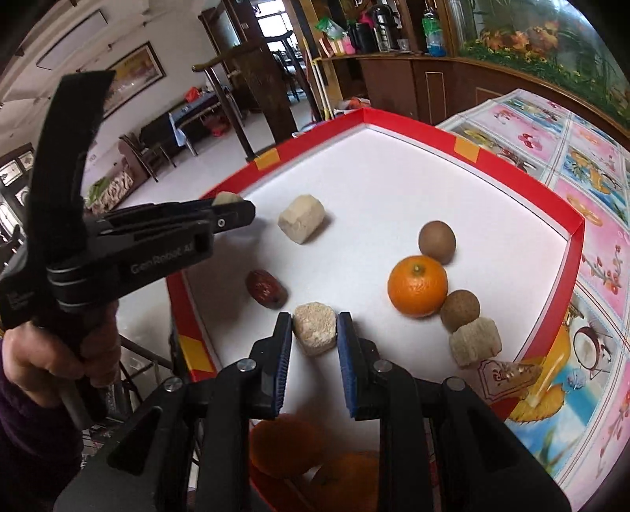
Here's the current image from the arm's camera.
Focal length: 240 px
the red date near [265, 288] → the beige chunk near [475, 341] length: 12 cm.
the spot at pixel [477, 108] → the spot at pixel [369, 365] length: 40 cm.
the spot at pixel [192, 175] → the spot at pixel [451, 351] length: 302 cm.
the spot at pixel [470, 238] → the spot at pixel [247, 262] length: 16 cm.
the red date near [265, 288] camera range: 14 cm.
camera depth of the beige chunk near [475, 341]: 9 cm.
